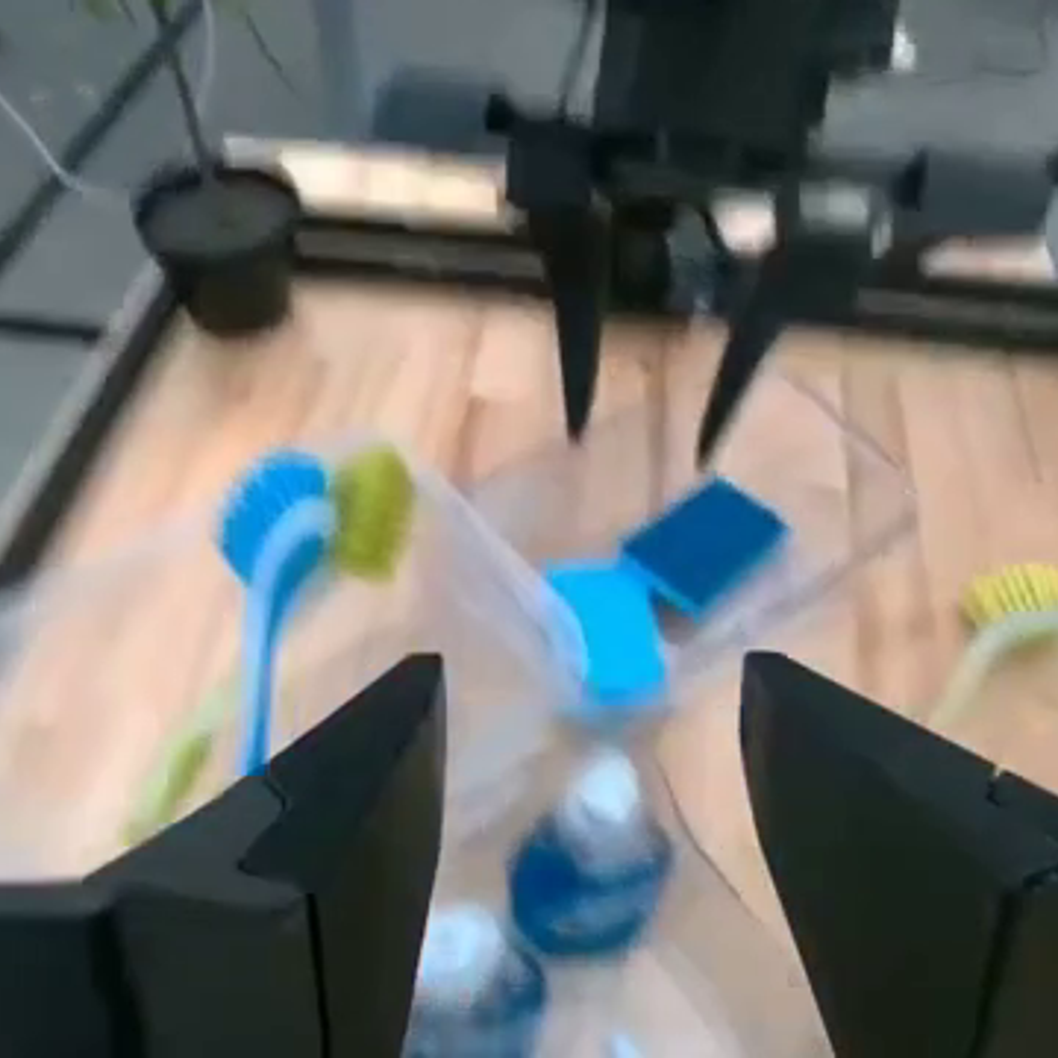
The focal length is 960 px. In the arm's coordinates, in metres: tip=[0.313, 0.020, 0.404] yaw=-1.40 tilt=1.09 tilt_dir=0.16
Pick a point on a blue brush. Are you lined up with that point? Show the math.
Blue brush: pixel (280, 512)
Going straight down, the gripper lands: below the picture
Gap right in the picture ~ -0.115 m
Gap up in the picture ~ 0.243 m
Picture right, in the arm's axes = (cos(yaw), sin(yaw)) = (cos(-1.40), sin(-1.40)) = (0.170, -0.985)
Picture up, in the arm's axes = (-sin(yaw), cos(yaw)) = (0.985, 0.170)
Move = gap right * picture right + gap up * picture up = -0.115 * (0.170, -0.985) + 0.243 * (0.985, 0.170) = (0.220, 0.155) m
New position = tip + move = (0.313, 0.020) + (0.220, 0.155) = (0.533, 0.175) m
Length of the move = sqrt(0.220**2 + 0.155**2) = 0.269 m
Lined up (within 0.02 m)? 0.269 >= 0.02, so no
